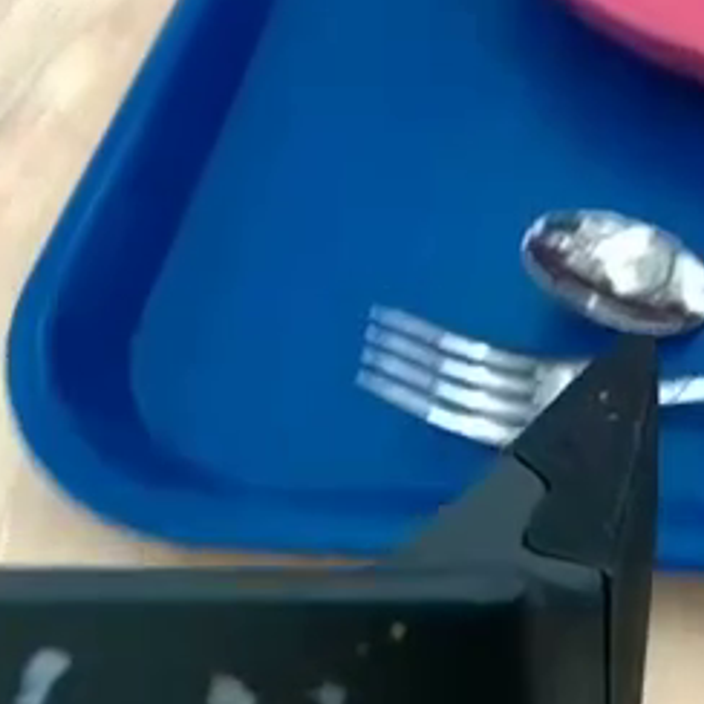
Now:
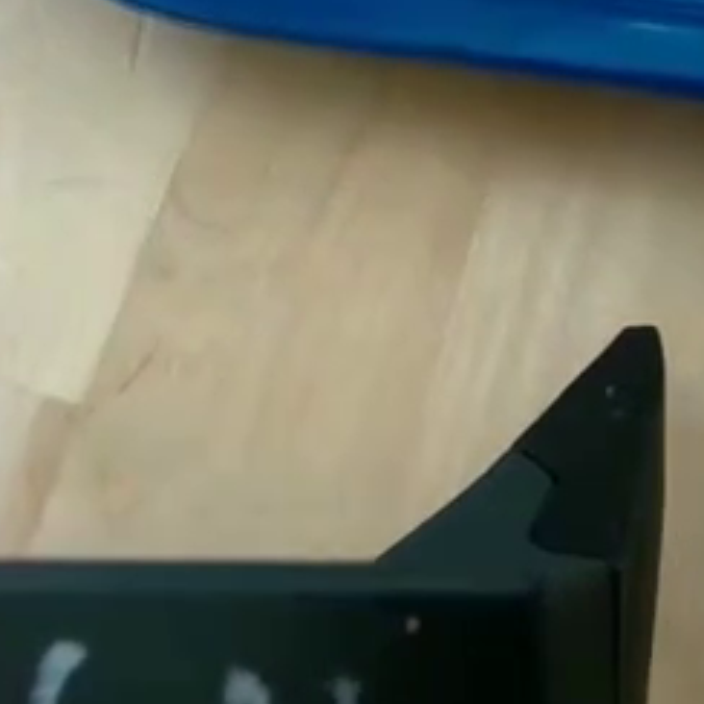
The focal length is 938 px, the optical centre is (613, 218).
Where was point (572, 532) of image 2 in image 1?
on the gripper
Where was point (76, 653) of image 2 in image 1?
on the gripper
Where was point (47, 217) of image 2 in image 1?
hidden
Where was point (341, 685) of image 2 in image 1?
on the gripper
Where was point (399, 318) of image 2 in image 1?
out of view
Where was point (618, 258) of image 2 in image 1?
hidden
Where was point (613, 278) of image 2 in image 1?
hidden
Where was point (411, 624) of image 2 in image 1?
on the gripper
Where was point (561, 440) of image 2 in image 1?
on the gripper
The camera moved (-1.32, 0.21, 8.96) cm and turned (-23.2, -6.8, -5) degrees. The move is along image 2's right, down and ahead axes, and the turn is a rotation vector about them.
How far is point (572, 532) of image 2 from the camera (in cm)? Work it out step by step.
In image 1: it moves with the camera, so can't triangulate
Depth ≈ 6.2 cm
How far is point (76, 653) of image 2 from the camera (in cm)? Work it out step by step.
In image 1: it moves with the camera, so can't triangulate
Depth ≈ 3.6 cm
